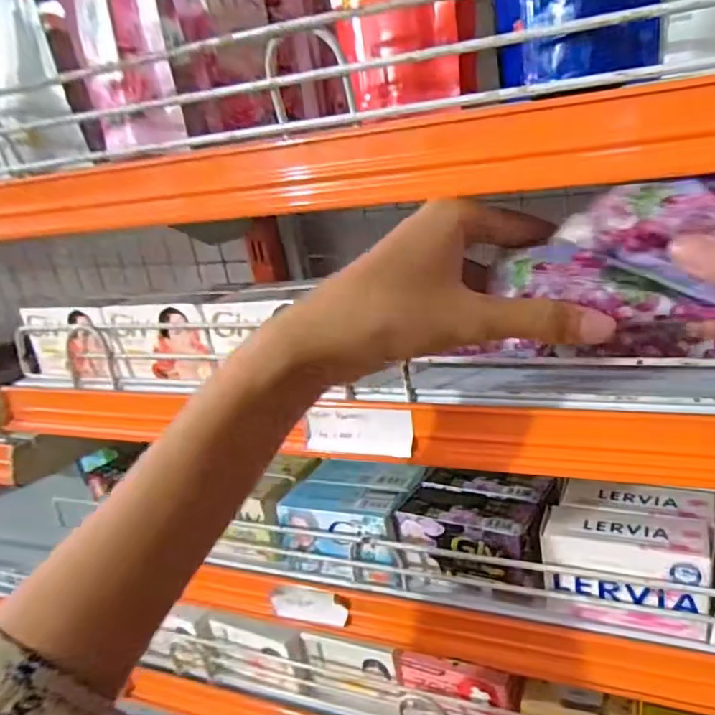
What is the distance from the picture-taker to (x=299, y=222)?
80.8cm

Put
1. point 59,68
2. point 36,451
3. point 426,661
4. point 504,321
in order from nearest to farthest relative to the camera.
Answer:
point 504,321 < point 59,68 < point 426,661 < point 36,451

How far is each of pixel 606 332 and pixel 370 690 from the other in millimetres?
397

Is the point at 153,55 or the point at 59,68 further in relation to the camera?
the point at 59,68

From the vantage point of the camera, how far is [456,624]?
377 millimetres

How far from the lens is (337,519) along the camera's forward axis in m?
0.401

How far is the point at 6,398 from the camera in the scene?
0.504 meters

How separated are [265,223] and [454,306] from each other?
59.0 centimetres

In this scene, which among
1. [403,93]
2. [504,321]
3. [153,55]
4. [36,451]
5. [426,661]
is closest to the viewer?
[504,321]

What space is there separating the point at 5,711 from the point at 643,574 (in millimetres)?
293

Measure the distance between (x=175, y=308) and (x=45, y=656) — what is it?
0.780ft

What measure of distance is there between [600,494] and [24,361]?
1.520ft

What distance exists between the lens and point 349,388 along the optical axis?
13.61 inches

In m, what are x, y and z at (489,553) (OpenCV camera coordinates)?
(0.088, 0.128, 0.346)

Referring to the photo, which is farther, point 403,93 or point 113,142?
point 113,142

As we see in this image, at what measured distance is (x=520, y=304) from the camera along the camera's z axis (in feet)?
0.744

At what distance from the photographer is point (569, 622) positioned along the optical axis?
329mm

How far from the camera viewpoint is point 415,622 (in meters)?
0.387

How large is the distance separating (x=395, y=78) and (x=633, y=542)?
0.280m

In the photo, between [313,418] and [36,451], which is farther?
[36,451]

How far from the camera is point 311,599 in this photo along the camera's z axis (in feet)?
1.419

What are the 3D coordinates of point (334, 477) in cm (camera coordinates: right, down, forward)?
(-1.3, 9.5, 44.0)

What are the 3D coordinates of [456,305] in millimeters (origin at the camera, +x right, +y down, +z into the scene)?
(42, -21, 226)
